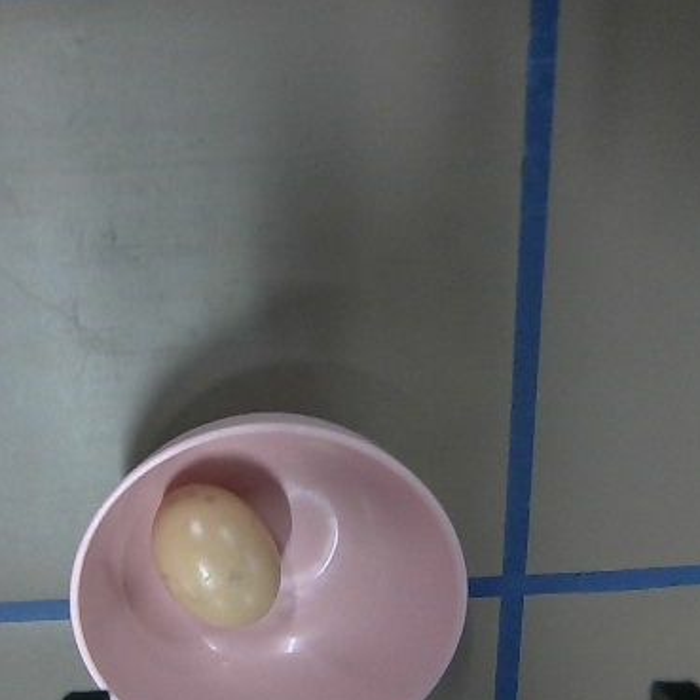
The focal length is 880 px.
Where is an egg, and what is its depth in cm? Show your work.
Position in the image: (215, 552)
Edge pixels: (163, 503), (268, 608)
Span in pixels = √((268 − 163)² + (608 − 503)²) = 148 px
Actual span ≈ 5.5 cm
Distance = focal length × actual span / span in pixels = 880 × 5.5 / 148 = 32.7 cm
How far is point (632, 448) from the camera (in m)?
0.352
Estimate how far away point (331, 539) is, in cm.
35.0
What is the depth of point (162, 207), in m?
0.314
